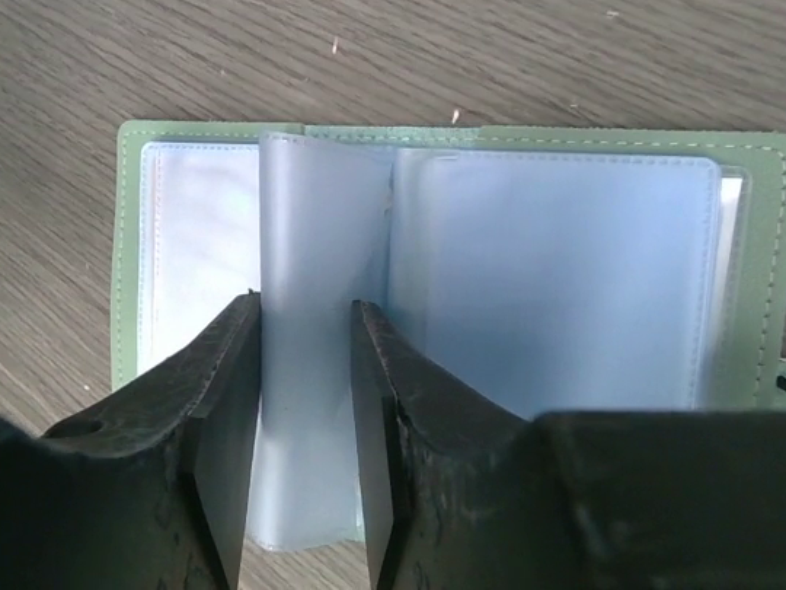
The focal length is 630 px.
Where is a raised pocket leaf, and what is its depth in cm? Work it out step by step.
Pixel: (322, 225)
Edges: (295, 548), (328, 140)
Apparent size = √((328 − 295)² + (548 − 140)²) = 409 px
True size ≈ 9.1 cm
Depth = focal length × true size ÷ apparent size = 630 × 9.1 ÷ 409 = 14.0 cm
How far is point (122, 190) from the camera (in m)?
0.186
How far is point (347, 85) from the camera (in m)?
0.153
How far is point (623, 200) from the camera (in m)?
0.124
